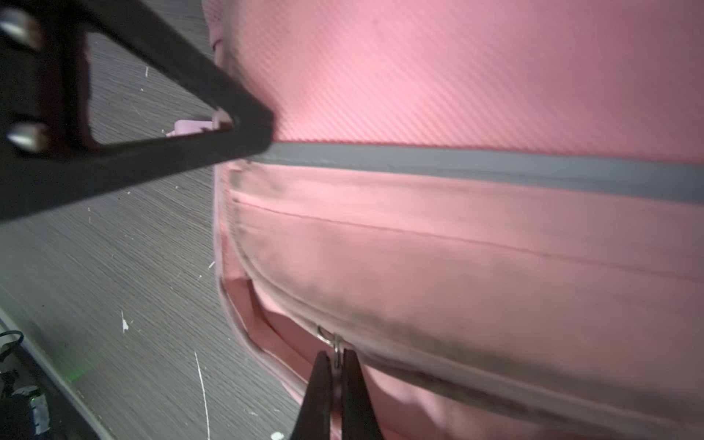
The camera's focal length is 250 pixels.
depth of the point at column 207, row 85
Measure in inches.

3 inches

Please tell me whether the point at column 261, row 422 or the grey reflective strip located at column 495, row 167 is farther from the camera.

The point at column 261, row 422

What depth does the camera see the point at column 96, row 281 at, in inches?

11 inches

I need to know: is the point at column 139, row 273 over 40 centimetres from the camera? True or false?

False

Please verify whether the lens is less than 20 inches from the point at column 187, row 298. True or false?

True

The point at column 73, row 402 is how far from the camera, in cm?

28 centimetres

